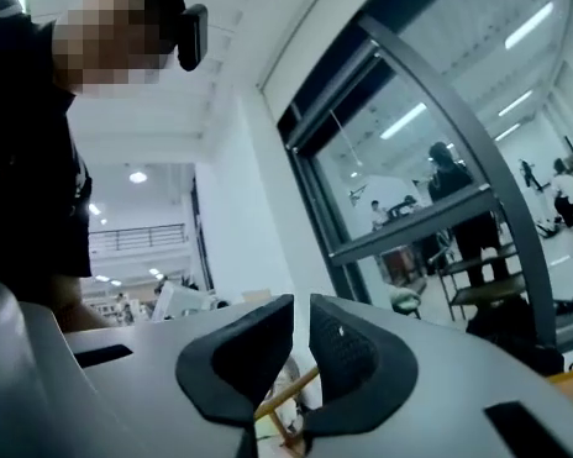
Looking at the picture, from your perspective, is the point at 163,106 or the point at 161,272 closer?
the point at 163,106

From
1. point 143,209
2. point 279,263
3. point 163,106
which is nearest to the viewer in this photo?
point 279,263

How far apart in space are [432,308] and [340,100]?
1.605 metres

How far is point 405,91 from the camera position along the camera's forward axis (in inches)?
25.26

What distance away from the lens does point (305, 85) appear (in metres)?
0.968

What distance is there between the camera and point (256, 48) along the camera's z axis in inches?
39.62

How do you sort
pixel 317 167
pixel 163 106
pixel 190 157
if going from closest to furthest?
pixel 317 167 < pixel 163 106 < pixel 190 157

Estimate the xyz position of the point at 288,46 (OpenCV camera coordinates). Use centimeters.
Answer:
(-0.8, -129.8, 98.1)

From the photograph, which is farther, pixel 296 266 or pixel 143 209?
pixel 143 209

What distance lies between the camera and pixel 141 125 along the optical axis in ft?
5.354

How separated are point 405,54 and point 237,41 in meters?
1.344

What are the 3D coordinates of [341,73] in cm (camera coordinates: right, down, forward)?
(28.0, -80.8, 75.9)

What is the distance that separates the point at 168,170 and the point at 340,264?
585.0cm

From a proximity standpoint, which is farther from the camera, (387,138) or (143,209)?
(143,209)

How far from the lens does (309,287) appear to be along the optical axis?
97.7 centimetres

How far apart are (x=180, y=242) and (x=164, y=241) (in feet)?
1.751

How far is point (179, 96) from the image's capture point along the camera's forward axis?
1.492 metres

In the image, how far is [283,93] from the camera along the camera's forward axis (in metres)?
1.110

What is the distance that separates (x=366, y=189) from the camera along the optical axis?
36.60 inches

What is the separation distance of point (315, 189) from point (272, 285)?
65.7 centimetres

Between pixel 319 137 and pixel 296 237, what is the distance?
2.095 feet

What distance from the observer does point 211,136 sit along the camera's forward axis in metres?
1.914

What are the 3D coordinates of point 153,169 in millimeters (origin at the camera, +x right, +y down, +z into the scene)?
(-3943, -1647, 4761)
